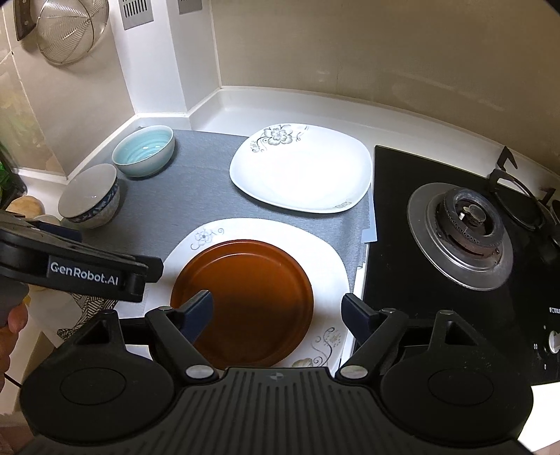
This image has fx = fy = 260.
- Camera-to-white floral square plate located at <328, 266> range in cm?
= 28.0
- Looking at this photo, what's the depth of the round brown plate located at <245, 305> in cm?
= 26.7
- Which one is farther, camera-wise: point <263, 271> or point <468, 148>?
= point <468, 148>
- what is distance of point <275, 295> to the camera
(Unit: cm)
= 27.1
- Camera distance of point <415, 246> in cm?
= 31.7
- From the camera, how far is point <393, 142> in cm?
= 47.6
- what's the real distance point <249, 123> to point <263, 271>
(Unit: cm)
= 36.3
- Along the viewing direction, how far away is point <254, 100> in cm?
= 54.1
